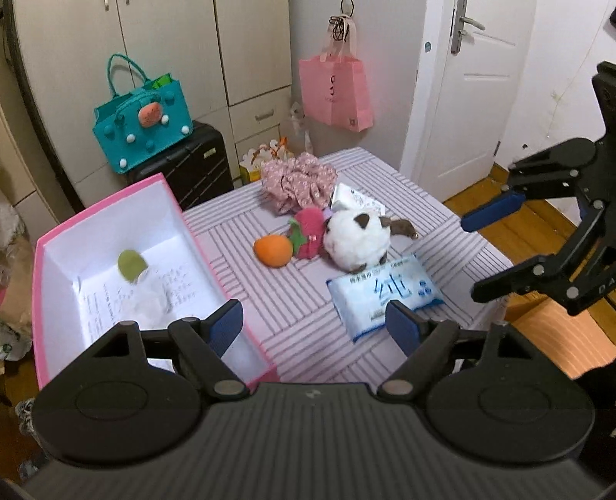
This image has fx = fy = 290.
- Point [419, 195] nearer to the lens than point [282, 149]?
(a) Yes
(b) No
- (a) Yes
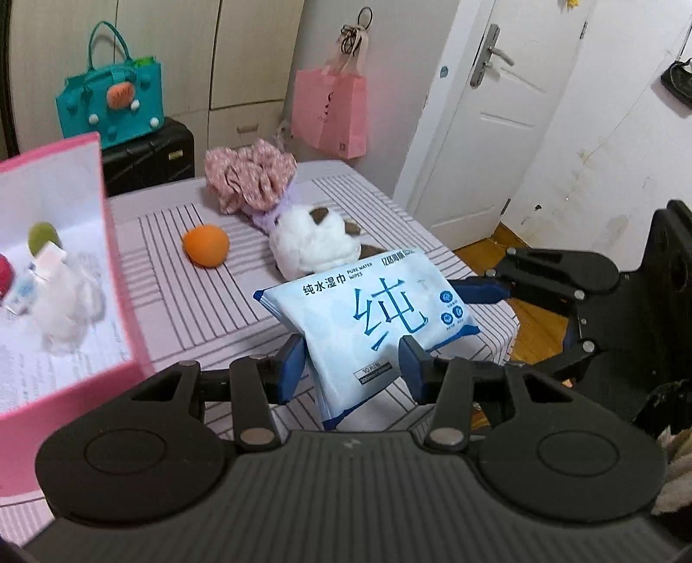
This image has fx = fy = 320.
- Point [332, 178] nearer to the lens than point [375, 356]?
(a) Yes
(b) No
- (b) No
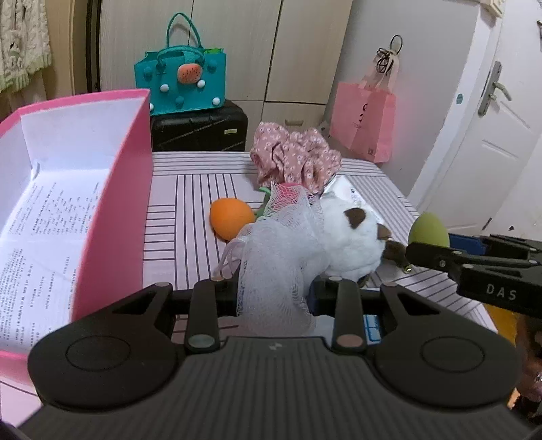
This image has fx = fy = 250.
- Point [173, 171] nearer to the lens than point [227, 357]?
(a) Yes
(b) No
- (b) No
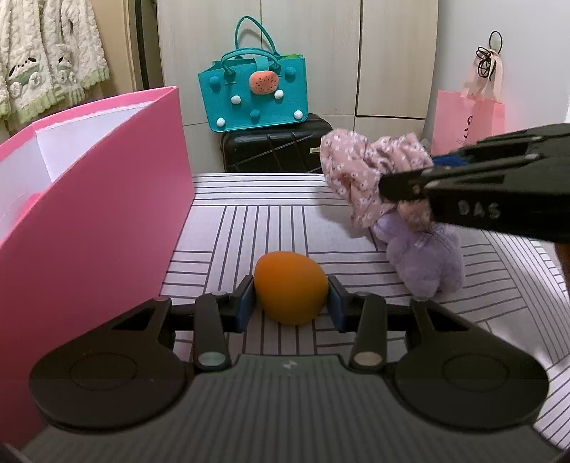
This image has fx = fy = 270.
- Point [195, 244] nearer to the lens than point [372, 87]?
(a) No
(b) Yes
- (b) Yes
